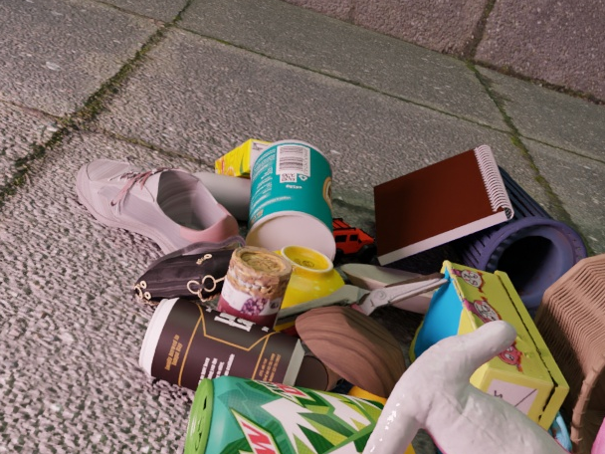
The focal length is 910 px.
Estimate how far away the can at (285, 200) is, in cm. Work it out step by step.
Edge pixels: (290, 139), (290, 245)
Real size ~ 12.1 cm
Size in the image = 245 - 139 = 106 px
Depth = focal length * real size / size in the image = 910 * 12.1 / 106 = 103.9 cm
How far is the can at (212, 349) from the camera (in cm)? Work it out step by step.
Edge pixels: (145, 332), (298, 377)
Real size ~ 13.6 cm
Size in the image = sqrt((298 - 145)**2 + (377 - 332)**2) = 159 px
Depth = focal length * real size / size in the image = 910 * 13.6 / 159 = 77.8 cm
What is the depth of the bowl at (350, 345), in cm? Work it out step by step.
Edge pixels: (297, 316), (400, 377)
Real size ~ 10.7 cm
Size in the image = sqrt((400 - 297)**2 + (377 - 316)**2) = 120 px
Depth = focal length * real size / size in the image = 910 * 10.7 / 120 = 81.1 cm
